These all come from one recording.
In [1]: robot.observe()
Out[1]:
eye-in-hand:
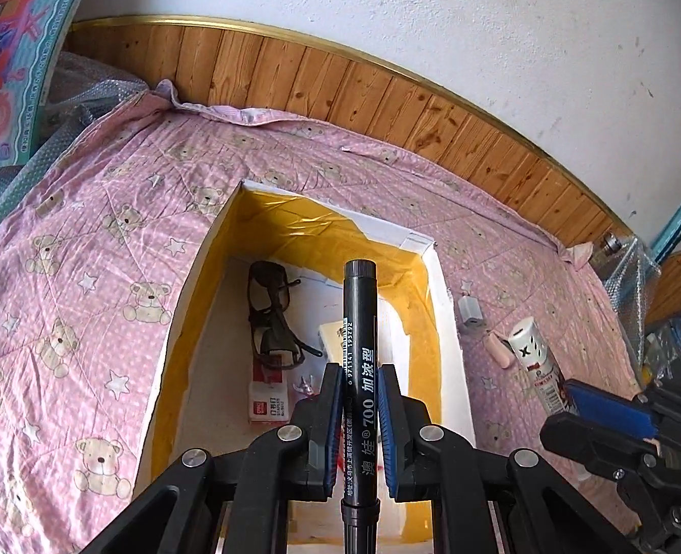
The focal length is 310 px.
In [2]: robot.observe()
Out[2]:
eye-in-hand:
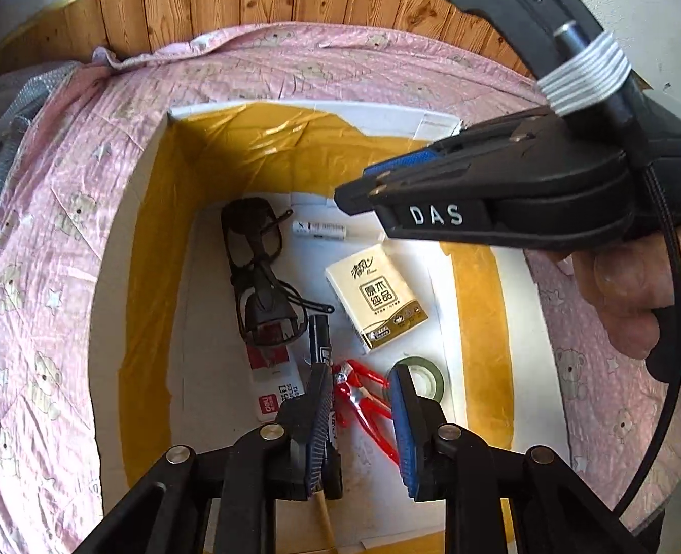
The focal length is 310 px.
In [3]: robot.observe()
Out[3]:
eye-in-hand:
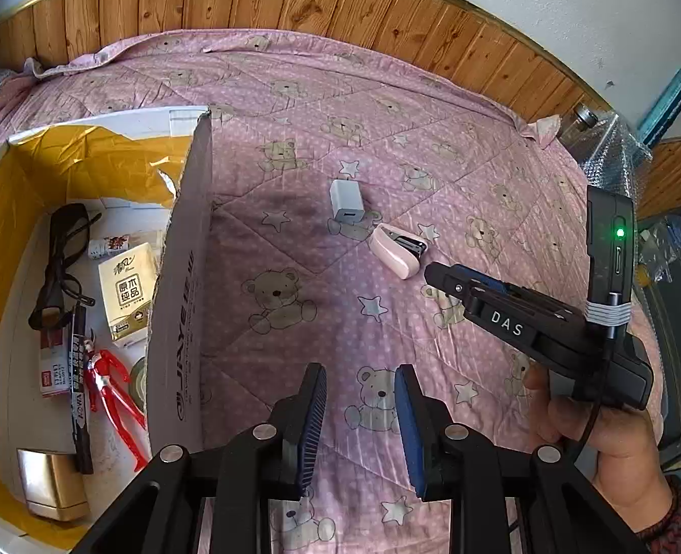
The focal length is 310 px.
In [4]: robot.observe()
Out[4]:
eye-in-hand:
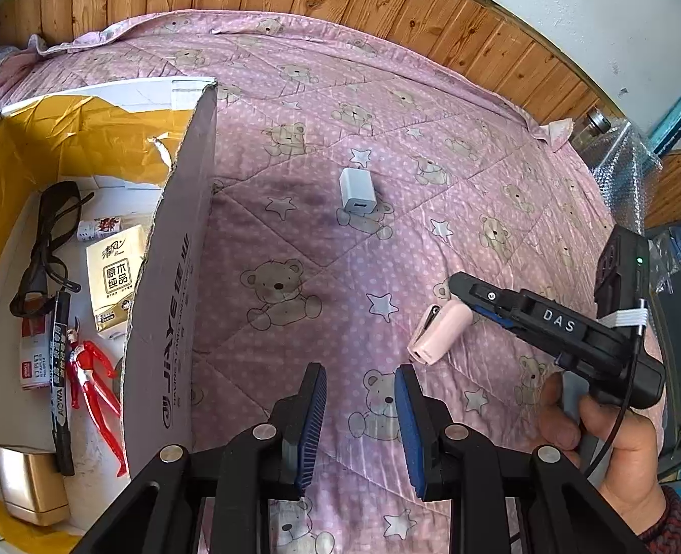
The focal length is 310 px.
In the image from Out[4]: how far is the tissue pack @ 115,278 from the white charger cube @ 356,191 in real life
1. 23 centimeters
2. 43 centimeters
1
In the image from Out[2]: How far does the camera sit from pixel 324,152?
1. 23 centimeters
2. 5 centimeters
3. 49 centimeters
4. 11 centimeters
1
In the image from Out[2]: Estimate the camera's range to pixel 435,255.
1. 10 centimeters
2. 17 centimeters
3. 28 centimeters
3
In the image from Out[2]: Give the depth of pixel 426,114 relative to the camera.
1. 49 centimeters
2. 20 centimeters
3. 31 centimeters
2
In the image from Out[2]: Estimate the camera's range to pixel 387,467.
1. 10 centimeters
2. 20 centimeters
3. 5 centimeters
2
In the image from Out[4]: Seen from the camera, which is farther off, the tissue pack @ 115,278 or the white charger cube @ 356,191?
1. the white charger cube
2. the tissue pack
1
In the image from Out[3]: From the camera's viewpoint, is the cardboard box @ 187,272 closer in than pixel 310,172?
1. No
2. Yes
2
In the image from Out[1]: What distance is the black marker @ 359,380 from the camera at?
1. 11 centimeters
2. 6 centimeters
1
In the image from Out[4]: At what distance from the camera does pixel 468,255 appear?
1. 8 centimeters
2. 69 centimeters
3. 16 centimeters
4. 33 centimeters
4
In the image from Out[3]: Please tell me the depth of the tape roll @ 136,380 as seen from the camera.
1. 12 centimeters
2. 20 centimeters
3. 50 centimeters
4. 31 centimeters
2
